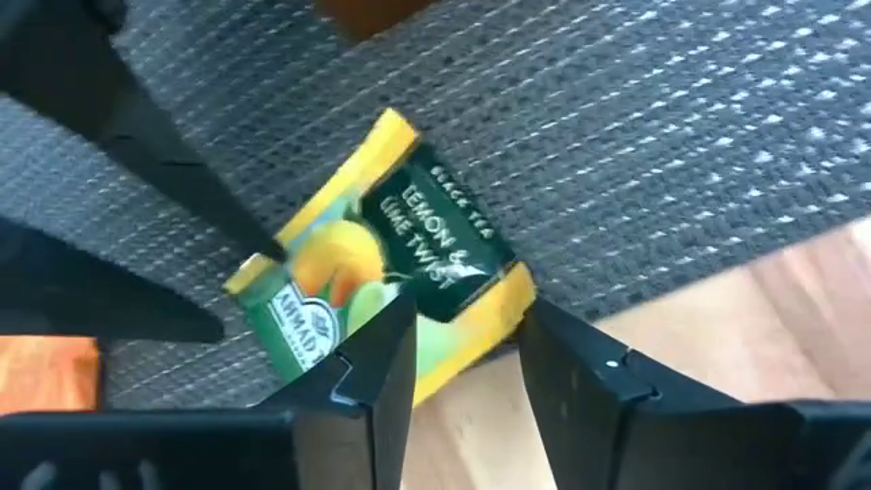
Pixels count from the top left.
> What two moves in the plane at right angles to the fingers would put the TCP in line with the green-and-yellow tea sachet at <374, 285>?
The end effector points straight at the green-and-yellow tea sachet at <374, 285> after shifting 2.6 centimeters left and 0.3 centimeters up.
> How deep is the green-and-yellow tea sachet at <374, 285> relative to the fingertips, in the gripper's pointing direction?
The forward offset of the green-and-yellow tea sachet at <374, 285> from the gripper's fingertips along the approach axis is 1.3 centimeters.
